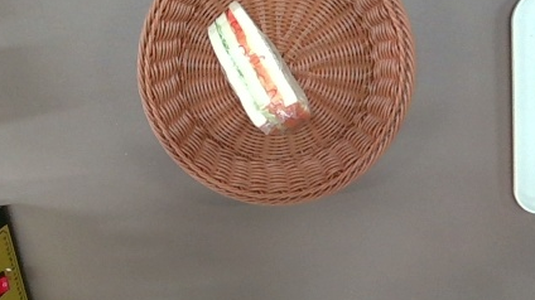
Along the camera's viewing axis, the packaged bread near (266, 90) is 46 centimetres out.
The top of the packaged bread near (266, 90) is 13 centimetres above the work surface.
